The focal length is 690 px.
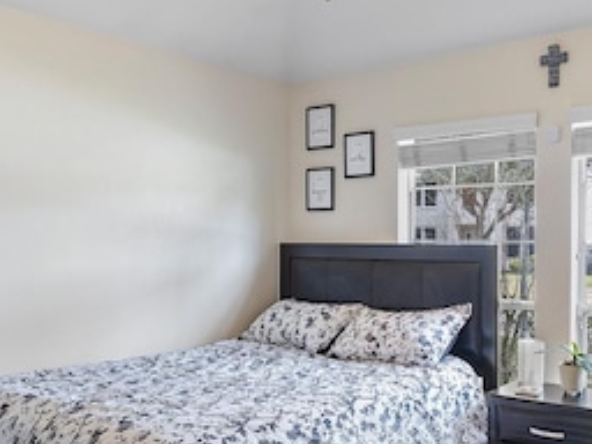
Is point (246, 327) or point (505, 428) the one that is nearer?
point (505, 428)

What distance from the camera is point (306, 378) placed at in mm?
3171

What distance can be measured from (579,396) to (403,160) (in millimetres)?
1743

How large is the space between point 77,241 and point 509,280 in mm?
2345

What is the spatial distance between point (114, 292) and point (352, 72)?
199cm

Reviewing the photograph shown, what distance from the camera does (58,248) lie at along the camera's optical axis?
3.60m

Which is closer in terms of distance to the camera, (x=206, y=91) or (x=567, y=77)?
(x=567, y=77)

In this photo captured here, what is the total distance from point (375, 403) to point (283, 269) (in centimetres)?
196

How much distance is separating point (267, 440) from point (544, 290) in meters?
1.91

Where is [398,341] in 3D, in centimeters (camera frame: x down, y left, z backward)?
(63, -55, -356)

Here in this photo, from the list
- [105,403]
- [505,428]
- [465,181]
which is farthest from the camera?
[465,181]

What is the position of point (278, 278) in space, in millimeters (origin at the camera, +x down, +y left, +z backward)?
(396, 100, -4776)

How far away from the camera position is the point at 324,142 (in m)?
4.61

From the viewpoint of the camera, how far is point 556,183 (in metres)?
3.53

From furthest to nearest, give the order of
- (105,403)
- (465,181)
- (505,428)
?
1. (465,181)
2. (505,428)
3. (105,403)

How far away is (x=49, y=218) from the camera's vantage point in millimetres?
3570

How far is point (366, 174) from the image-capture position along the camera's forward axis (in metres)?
4.36

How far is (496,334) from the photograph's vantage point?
3.66 metres

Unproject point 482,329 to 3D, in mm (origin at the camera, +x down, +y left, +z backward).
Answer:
(594, -1033, -3691)

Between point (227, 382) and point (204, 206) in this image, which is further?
point (204, 206)

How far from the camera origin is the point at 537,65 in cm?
360

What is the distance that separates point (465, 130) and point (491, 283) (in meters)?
0.88

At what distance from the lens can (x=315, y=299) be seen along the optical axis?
177 inches
